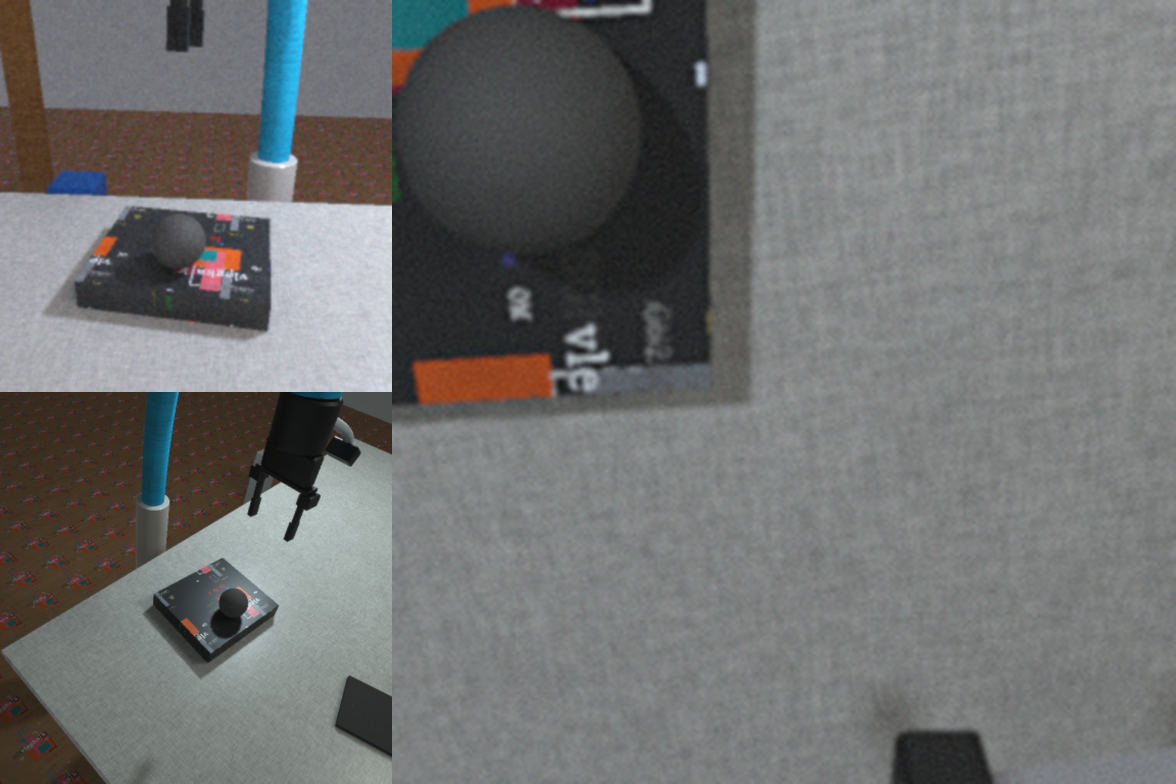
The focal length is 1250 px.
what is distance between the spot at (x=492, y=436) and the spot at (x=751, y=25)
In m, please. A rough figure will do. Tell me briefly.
Best guess: 0.16 metres.
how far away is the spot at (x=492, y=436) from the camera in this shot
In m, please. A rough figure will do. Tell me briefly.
Approximately 0.41 metres.
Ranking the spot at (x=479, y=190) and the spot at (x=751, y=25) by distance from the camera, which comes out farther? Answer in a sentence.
The spot at (x=751, y=25) is further away.
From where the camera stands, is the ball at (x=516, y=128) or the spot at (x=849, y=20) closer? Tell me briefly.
Looks like the ball at (x=516, y=128).
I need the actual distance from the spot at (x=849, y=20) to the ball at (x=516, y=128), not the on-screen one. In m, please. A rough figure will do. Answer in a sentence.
It's about 0.12 metres.
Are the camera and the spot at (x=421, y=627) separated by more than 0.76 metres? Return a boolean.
false
